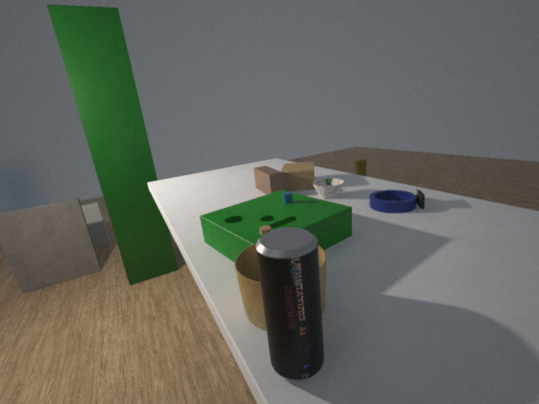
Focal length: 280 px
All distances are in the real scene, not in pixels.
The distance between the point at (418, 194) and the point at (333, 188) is 7.7 inches.
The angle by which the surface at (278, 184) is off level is 90 deg.
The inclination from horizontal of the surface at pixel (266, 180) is 90 deg.
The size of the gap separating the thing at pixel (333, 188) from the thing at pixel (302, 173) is 1.6 inches.
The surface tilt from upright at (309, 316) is 0 deg.
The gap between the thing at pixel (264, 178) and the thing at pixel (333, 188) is 3.3 inches.
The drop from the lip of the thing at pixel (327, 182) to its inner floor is 1.5 inches.
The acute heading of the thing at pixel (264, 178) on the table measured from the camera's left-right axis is 68 deg.
